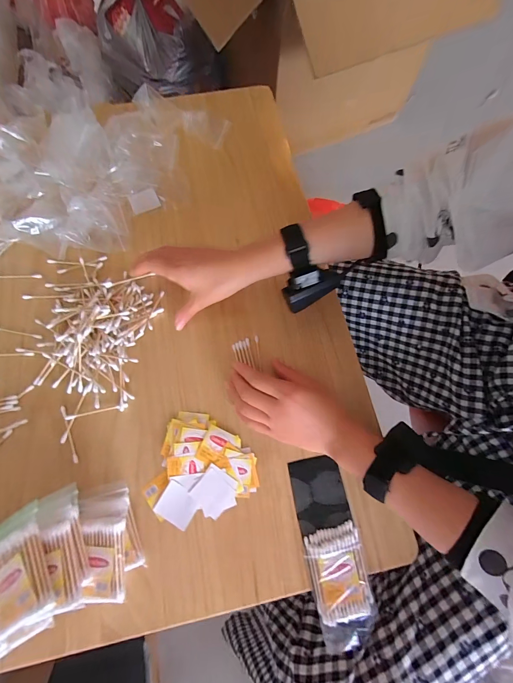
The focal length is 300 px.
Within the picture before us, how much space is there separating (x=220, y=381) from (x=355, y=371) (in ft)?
0.578

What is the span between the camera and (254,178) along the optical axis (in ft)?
1.639

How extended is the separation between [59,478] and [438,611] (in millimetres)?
431

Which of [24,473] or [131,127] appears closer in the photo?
[24,473]

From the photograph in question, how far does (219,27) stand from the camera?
1144mm

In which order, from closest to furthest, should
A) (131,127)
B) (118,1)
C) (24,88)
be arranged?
1. (131,127)
2. (118,1)
3. (24,88)

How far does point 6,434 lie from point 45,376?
7.8cm

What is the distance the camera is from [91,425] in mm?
370

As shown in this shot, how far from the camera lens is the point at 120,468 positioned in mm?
352

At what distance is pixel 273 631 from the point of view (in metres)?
0.392

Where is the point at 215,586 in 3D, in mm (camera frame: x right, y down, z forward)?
(-44, 262, 321)

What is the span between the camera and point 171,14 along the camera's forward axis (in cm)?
111.0

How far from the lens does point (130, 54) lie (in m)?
1.094

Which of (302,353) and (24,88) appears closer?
(302,353)

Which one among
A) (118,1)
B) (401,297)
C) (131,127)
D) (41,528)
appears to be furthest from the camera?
(118,1)

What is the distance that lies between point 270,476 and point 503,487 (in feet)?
0.868

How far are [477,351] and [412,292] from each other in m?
0.112

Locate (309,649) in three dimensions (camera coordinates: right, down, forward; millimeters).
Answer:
(57, 336, 328)

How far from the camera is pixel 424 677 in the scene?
0.943ft

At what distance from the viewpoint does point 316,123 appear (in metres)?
1.216

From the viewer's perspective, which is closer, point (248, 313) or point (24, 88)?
point (248, 313)

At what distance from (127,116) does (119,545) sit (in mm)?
636

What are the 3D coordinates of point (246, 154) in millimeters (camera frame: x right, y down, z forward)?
(-18, -318, 511)
